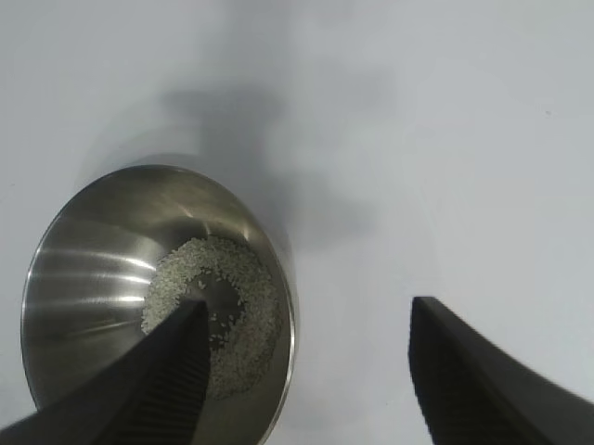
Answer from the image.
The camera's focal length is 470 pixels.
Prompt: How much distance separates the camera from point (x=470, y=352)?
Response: It's about 8.9 centimetres away.

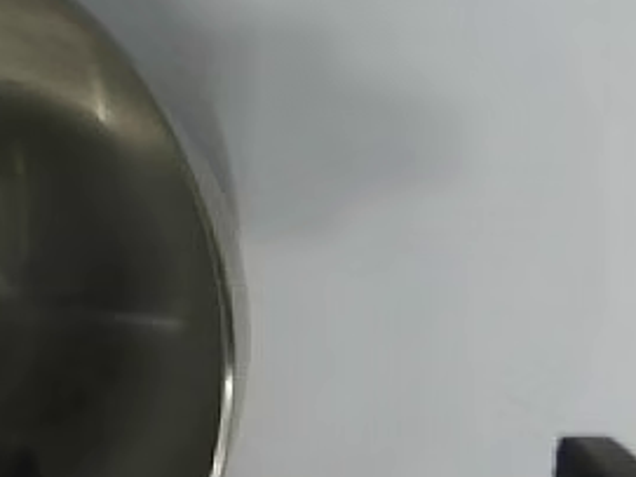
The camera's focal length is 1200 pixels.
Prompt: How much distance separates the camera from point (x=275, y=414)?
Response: It's about 24.5 centimetres away.

